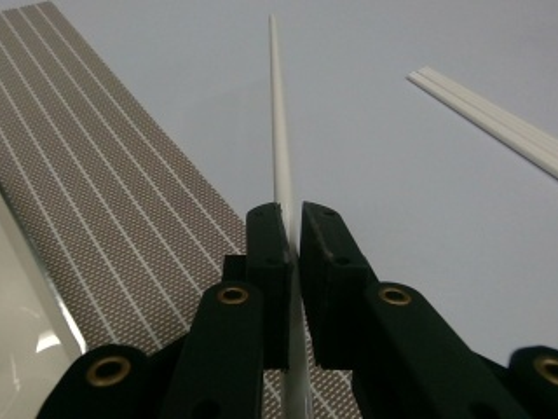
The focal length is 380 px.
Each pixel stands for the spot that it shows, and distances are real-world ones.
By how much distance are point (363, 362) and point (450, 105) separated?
244 mm

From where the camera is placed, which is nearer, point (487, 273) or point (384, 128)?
point (487, 273)

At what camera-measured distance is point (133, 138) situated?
213 mm

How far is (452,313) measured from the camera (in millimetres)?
176

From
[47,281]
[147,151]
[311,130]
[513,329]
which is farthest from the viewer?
[311,130]

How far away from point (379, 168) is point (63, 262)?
0.569 ft

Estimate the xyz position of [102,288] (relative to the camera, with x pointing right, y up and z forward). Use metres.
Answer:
(-0.076, -0.034, 0.158)

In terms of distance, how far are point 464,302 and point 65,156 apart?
0.22 metres

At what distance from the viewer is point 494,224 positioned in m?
0.21

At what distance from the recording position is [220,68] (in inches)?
10.41

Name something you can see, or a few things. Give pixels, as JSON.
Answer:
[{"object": "stick", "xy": [283, 157]}]

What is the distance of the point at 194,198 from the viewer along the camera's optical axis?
0.19m

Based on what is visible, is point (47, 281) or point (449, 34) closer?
point (47, 281)

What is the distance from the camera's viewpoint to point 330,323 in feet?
0.26

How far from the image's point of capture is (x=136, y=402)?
0.162 feet

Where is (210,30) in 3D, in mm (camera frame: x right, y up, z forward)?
(-54, 140, 292)

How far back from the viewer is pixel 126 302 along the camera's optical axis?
15.6 cm

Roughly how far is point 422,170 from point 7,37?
0.30m
